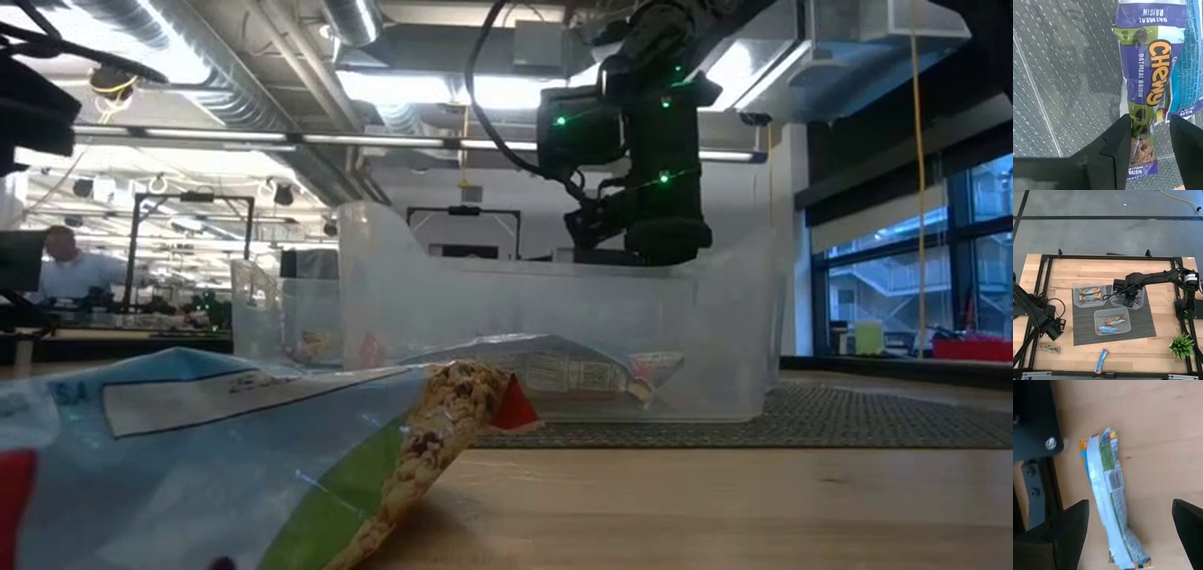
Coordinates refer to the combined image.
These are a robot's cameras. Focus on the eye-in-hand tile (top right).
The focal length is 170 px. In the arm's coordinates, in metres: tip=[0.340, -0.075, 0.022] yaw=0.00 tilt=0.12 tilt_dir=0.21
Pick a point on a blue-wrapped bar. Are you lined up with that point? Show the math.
Blue-wrapped bar: pixel (1186, 63)
Where the gripper would land: (1149, 124)
Gap right in the image ≈ 0.021 m
Gap up in the image ≈ 0.039 m
Image right, in the arm's axes = (cos(yaw), sin(yaw)) = (cos(0.00), sin(0.00)) = (1.000, 0.000)
Image up, in the arm's axes = (-sin(yaw), cos(yaw)) = (0.000, 1.000)
Move = gap right × image right + gap up × image up = 0.021 × (1.000, 0.000) + 0.039 × (0.000, 1.000) = (0.021, 0.039) m
Goal = tip + move = (0.340, -0.075) + (0.021, 0.039) = (0.361, -0.036) m
Distance to move = √(0.021² + 0.039²) = 0.044 m
Lined up (within 0.02 m)? 0.044 ≥ 0.02, so no
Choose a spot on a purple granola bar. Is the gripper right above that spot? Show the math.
Purple granola bar: pixel (1143, 68)
Where the gripper would land: (1149, 124)
Gap right in the image ≈ -0.007 m
Gap up in the image ≈ 0.038 m
Image right, in the arm's axes = (cos(yaw), sin(yaw)) = (cos(0.00), sin(0.00)) = (1.000, 0.000)
Image up, in the arm's axes = (-sin(yaw), cos(yaw)) = (0.000, 1.000)
Move = gap right × image right + gap up × image up = -0.007 × (1.000, 0.000) + 0.038 × (0.000, 1.000) = (-0.007, 0.038) m
Goal = tip + move = (0.340, -0.075) + (-0.007, 0.038) = (0.333, -0.037) m
Distance to move = √((-0.007)² + 0.038²) = 0.039 m
Lined up (within 0.02 m)? 0.039 ≥ 0.02, so no
